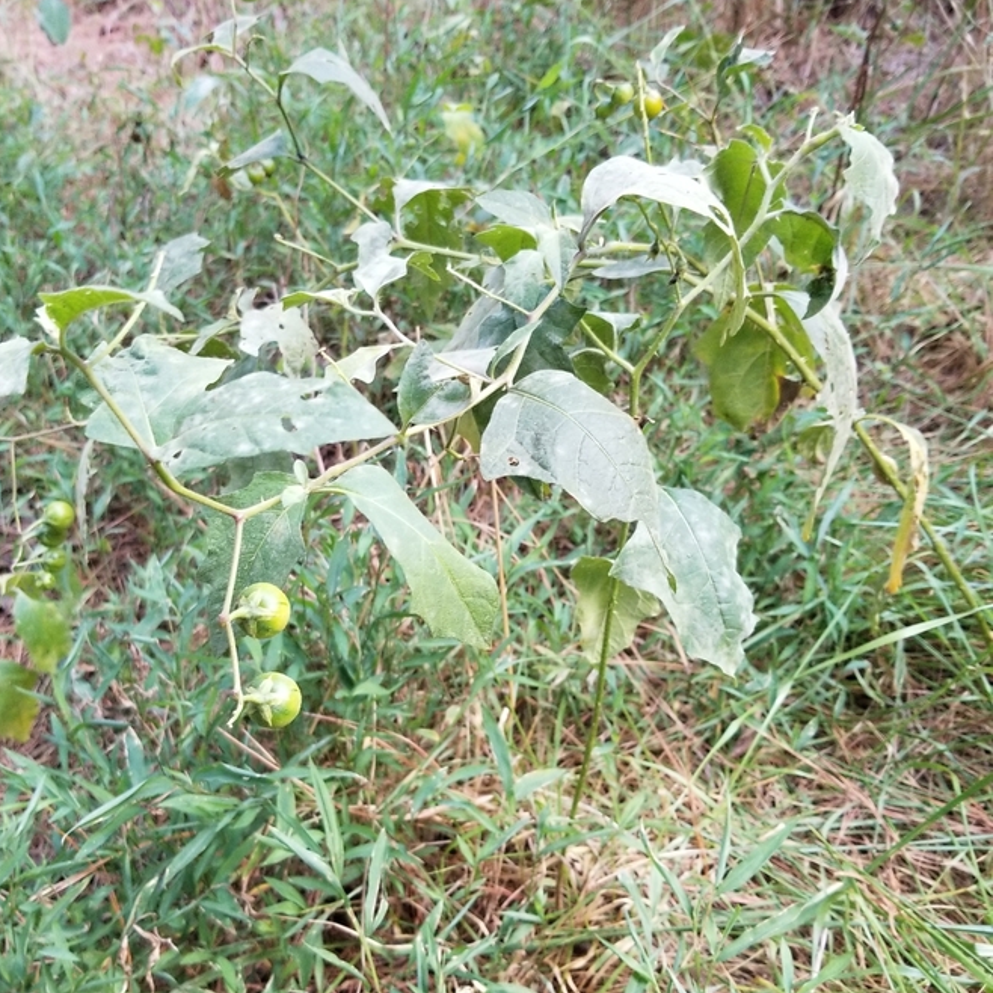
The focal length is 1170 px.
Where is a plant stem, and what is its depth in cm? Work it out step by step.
Position in the image: (596, 699)
Opposite edges: (571, 820), (614, 578)
Apparent size = √((614 - 571)² + (820 - 578)²) = 246 px
Physical size ≈ 12.3 cm
Depth = focal length · physical size / apparent size = 1170 · 12.3 / 246 = 58.5 cm
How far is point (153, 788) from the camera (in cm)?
60.5
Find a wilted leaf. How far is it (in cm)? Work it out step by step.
Position in the image: (599, 604)
Opposite edges: (592, 559), (622, 651)
Apparent size = √((622 - 592)² + (651 - 559)²) = 97 px
Physical size ≈ 4.8 cm
Depth = focal length · physical size / apparent size = 1170 · 4.8 / 97 = 57.9 cm
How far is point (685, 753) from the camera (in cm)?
72.5
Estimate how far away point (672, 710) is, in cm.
74.5
